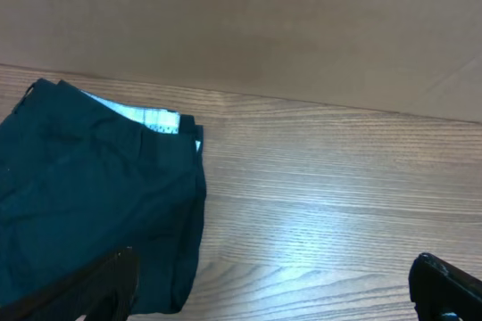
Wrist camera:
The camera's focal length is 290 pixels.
### Is the black garment at pixel (97, 181) located on the left relative to the gripper in this image? Answer yes or no.
yes

### Forward distance along the gripper's axis, fingertips to the black garment at pixel (97, 181) (m)? Answer in a sentence.
Moving straight along its axis, the tool tip reaches the level of the black garment at pixel (97, 181) after 0.237 m.

